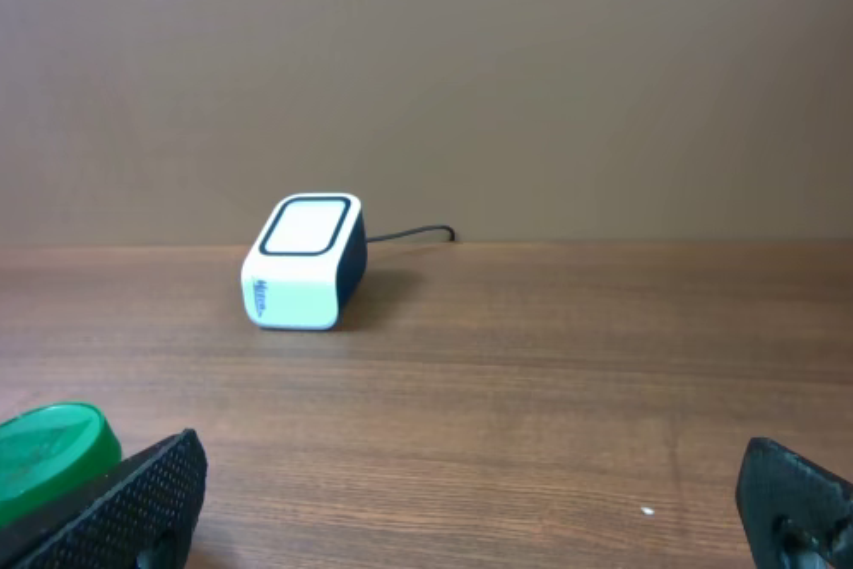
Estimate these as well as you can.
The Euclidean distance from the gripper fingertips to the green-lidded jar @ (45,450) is 0.26 m.
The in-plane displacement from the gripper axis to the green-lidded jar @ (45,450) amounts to 0.20 m left and 0.11 m down.
